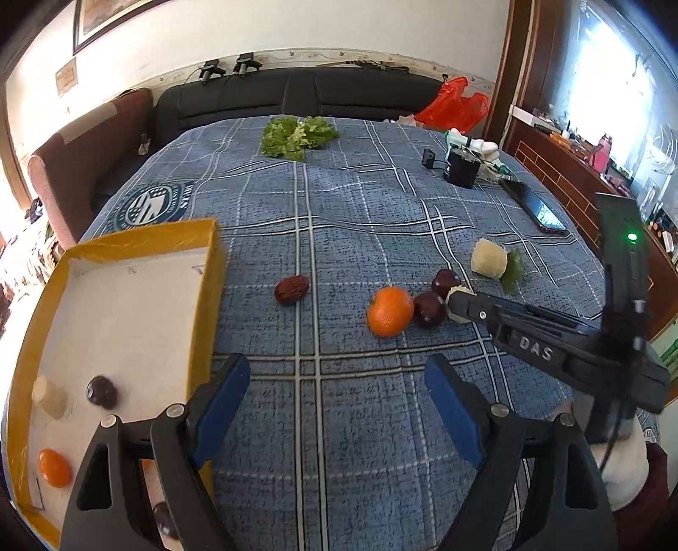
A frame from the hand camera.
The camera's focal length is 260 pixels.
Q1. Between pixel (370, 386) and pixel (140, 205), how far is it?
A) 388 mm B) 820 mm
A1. A)

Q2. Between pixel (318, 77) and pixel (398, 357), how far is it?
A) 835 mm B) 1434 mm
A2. B)

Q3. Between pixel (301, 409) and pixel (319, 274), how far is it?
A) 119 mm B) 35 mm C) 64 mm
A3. A)

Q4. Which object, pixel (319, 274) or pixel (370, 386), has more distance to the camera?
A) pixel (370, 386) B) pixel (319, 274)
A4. B)

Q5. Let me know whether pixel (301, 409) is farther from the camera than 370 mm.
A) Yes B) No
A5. B)

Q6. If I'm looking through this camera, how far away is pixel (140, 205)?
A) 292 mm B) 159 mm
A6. A)

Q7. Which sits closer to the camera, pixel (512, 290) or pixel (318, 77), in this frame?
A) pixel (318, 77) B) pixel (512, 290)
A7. B)

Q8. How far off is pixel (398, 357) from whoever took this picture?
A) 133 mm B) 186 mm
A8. B)

